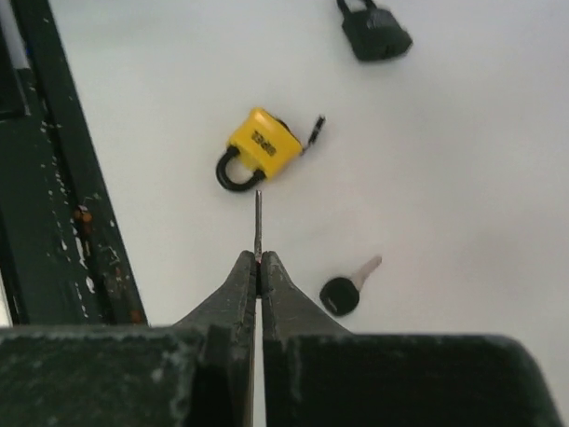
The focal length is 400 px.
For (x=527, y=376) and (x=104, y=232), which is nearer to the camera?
(x=527, y=376)

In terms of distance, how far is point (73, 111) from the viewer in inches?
11.50

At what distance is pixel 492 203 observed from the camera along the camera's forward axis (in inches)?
14.46

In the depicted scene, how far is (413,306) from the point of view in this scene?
306 mm

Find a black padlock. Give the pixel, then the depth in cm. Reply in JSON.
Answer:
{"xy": [373, 30], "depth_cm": 37.6}

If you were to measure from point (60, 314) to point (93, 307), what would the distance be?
1.9 centimetres

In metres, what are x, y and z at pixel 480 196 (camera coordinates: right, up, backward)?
(0.175, 0.015, -0.367)

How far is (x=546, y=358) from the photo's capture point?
321mm

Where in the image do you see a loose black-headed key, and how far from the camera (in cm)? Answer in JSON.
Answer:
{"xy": [343, 292], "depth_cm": 28.6}

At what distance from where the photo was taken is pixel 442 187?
0.358 metres

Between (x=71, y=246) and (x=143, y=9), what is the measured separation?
8.70 inches

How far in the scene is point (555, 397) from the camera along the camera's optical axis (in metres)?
0.311

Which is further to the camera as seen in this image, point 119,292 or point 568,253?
point 568,253

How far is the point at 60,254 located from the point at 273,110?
0.197 metres

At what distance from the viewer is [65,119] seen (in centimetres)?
28.8

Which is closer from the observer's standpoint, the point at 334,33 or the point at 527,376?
the point at 527,376

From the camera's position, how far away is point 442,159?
37.1 centimetres

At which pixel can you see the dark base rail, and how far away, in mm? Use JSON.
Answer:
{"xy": [49, 128], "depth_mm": 279}

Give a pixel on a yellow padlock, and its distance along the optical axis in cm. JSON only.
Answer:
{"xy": [261, 148], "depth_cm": 29.1}

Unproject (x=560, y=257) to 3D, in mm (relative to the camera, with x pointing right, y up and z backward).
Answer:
(242, -39, -365)

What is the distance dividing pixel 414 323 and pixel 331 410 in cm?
29.3
